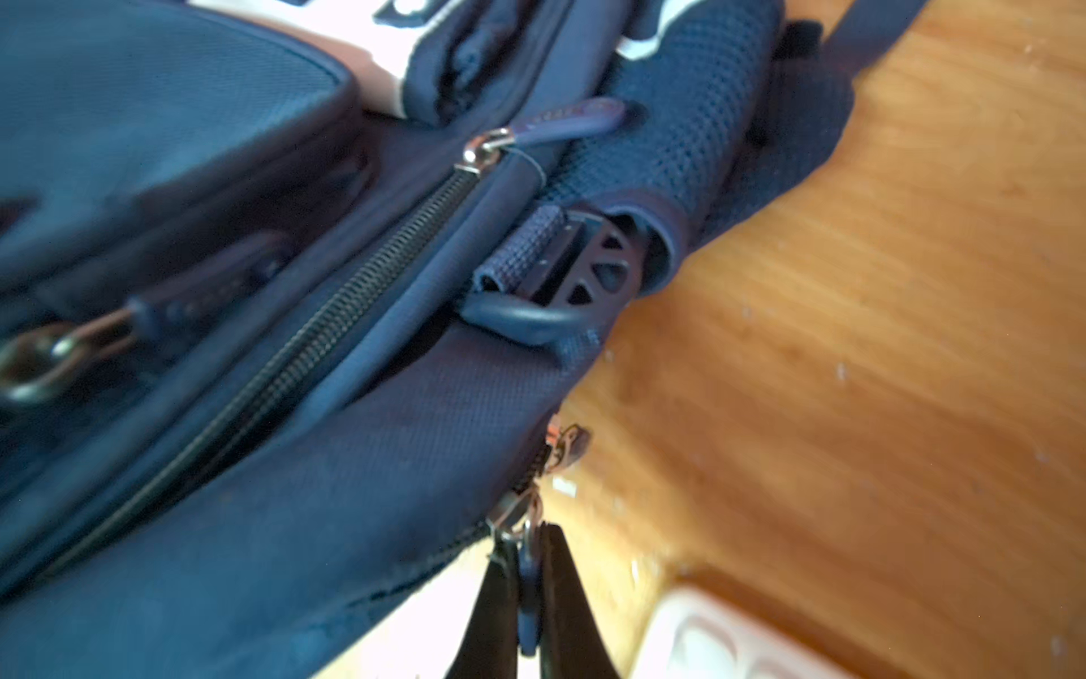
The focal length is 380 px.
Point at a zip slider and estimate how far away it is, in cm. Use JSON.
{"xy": [594, 116], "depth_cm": 10.5}
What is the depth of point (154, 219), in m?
0.069
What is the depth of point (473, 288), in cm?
9.1
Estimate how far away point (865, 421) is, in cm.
13.5
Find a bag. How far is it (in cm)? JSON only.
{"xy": [314, 295], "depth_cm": 8.1}
